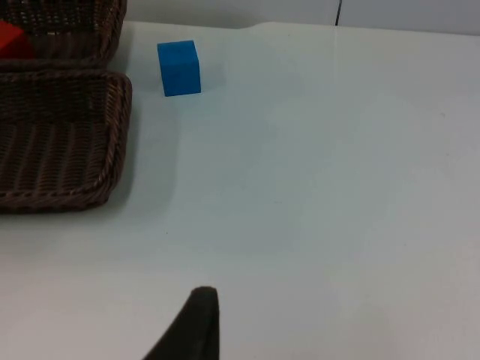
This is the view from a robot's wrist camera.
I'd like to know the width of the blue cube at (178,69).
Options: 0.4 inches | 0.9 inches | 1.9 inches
1.9 inches
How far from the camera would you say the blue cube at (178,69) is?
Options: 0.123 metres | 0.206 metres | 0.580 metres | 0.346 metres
0.580 metres
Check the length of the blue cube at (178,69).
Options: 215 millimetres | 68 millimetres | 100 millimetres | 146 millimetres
68 millimetres
